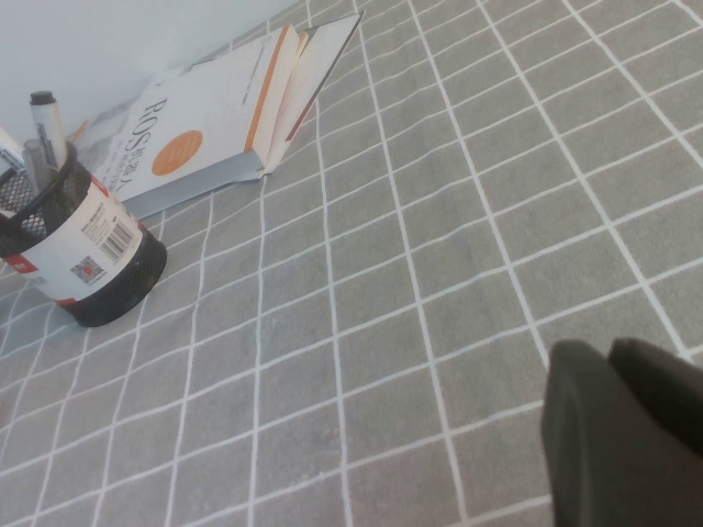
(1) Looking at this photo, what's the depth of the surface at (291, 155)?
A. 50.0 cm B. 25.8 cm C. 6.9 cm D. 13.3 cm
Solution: A
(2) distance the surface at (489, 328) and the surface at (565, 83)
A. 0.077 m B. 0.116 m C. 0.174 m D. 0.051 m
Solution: C
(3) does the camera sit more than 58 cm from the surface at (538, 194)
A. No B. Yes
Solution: A
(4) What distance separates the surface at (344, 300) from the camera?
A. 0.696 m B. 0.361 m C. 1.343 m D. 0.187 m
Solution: B
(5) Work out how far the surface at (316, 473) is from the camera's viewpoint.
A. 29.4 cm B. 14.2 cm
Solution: A
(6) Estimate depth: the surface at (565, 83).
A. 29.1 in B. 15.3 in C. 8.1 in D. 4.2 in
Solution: B
